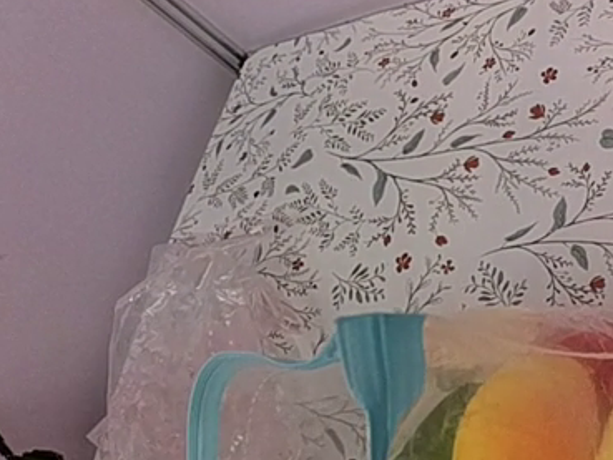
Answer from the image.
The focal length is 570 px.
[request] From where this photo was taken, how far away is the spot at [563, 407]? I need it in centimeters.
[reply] 19.5 cm
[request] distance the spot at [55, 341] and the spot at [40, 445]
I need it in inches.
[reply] 5.7 in
